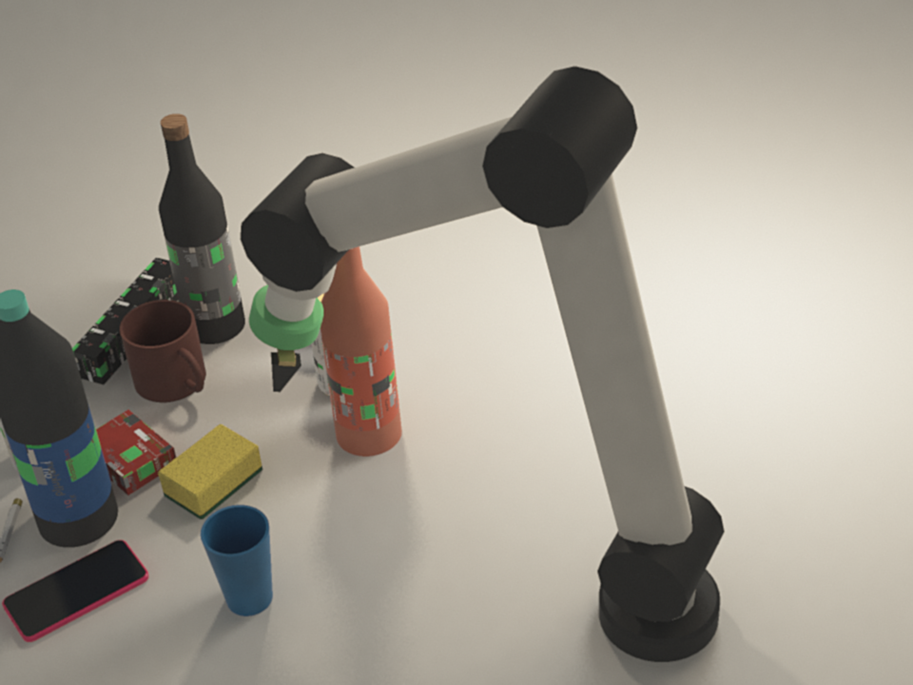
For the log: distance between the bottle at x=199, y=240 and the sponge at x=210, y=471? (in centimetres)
approximately 29cm

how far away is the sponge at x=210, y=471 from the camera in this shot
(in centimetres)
approximately 170cm

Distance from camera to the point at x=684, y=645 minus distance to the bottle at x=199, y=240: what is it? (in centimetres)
approximately -31cm

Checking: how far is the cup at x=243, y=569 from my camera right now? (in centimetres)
approximately 153cm

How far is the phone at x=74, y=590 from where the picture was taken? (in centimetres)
approximately 162cm

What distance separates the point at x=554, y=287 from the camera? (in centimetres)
approximately 132cm

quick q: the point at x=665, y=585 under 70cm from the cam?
no

